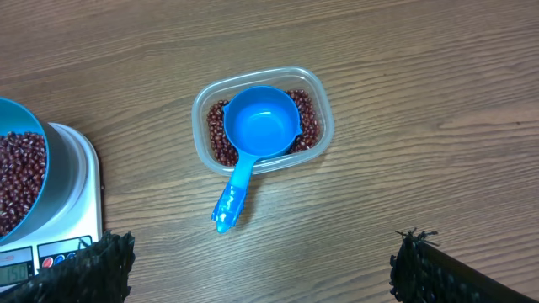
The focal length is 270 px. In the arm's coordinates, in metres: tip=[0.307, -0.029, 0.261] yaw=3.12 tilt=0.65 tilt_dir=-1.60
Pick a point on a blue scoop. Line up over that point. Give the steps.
Blue scoop: at (262, 126)
Going straight down, the gripper lands at: (267, 223)
Gap right in the image ≈ -0.008 m
Gap up in the image ≈ 0.124 m
Image right, in the arm's axes = (cos(yaw), sin(yaw)) = (cos(3.12), sin(3.12)) = (-1.000, 0.022)
Image up, in the arm's axes = (-sin(yaw), cos(yaw)) = (-0.022, -1.000)
Move = gap right · image right + gap up · image up = -0.008 · (-1.000, 0.022) + 0.124 · (-0.022, -1.000) = (0.005, -0.124) m
Goal = tip + move = (0.307, -0.029) + (0.005, -0.124) = (0.312, -0.153) m
Length of the move = √(0.005² + (-0.124)²) = 0.124 m
Lined up before the move (within 0.02 m)? 0.124 ≥ 0.02, so no
